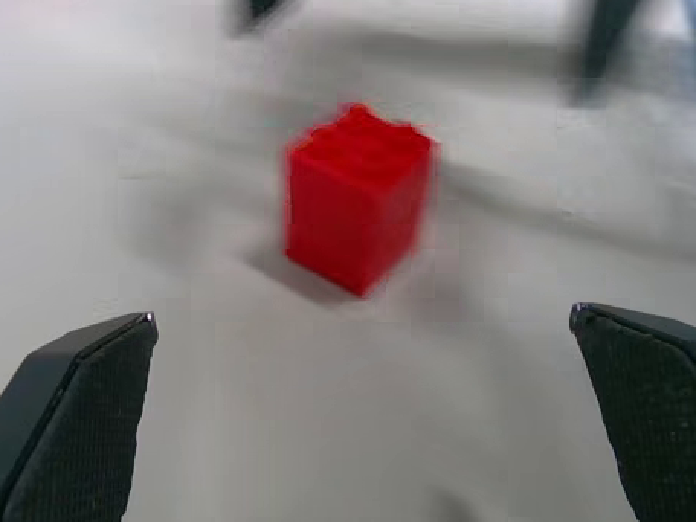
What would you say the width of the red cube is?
43 mm
